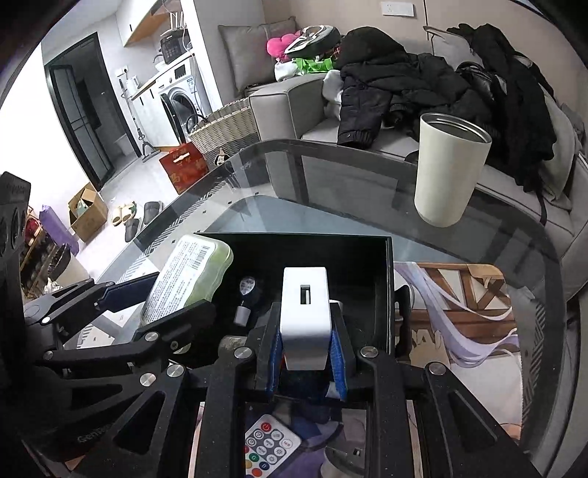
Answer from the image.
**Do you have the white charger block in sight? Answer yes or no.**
yes

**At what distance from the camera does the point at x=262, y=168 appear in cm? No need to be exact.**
about 44cm

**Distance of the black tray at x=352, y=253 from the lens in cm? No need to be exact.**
about 17cm

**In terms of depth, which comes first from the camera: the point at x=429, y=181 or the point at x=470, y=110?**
the point at x=429, y=181

